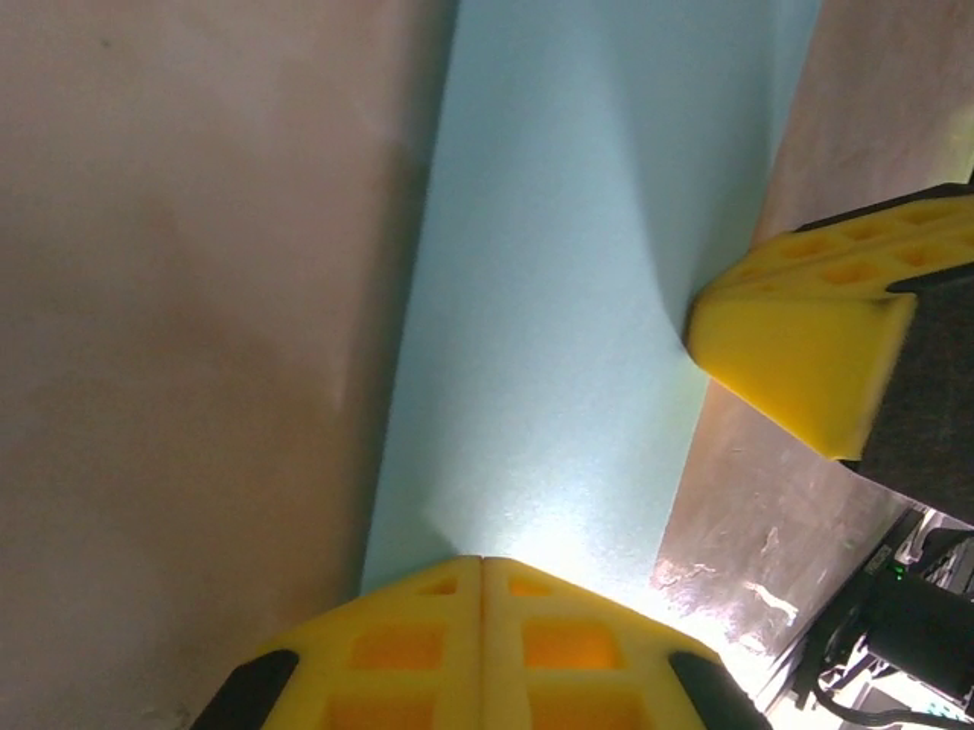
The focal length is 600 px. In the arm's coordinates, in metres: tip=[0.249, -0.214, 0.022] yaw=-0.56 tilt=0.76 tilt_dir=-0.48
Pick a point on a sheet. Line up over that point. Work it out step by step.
Sheet: at (563, 289)
Going straight down, the gripper lands at: (443, 558)
Offset right in the picture ≈ 0.025 m
Offset up in the picture ≈ 0.041 m
Picture right, in the arm's axes = (cos(yaw), sin(yaw)) = (cos(-0.56), sin(-0.56)) = (0.847, -0.531)
Picture up, in the arm's axes = (-sin(yaw), cos(yaw)) = (0.531, 0.847)
Move = offset right · picture right + offset up · picture up = 0.025 · (0.847, -0.531) + 0.041 · (0.531, 0.847) = (0.043, 0.021) m
New position = tip + move = (0.249, -0.214) + (0.043, 0.021) = (0.292, -0.193) m
Distance to move = √(0.043² + 0.021²) = 0.048 m
Already lined up (within 0.02 m)? 0.048 ≥ 0.02, so no
